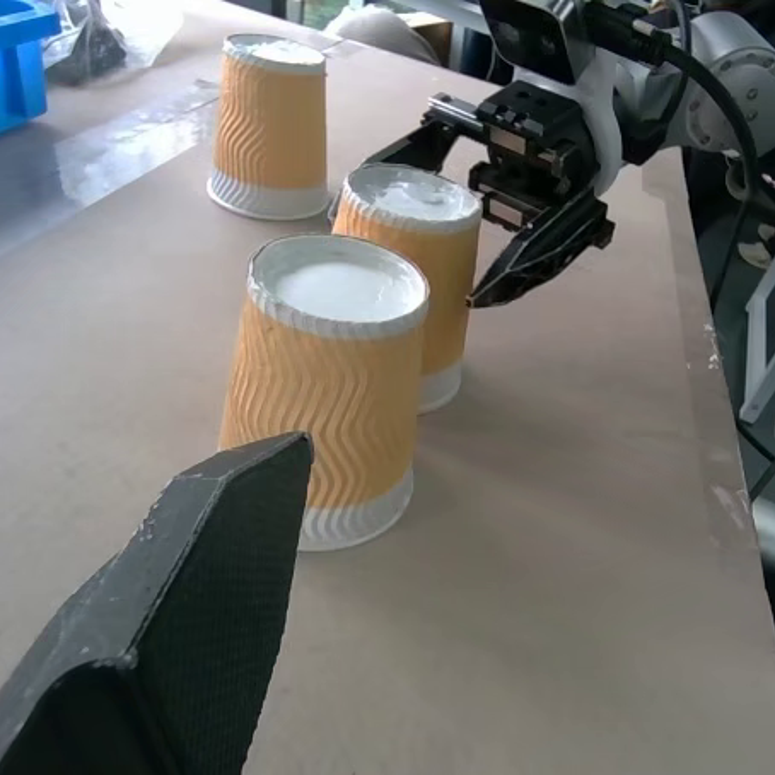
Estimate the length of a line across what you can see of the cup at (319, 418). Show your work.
True size ≈ 10.6 cm
Edge pixels: (309, 550), (335, 236)
Apparent size = √((335 - 309)² + (550 - 236)²) = 315 px
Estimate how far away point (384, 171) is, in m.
0.273
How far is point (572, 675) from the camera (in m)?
0.215
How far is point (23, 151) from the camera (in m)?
0.384
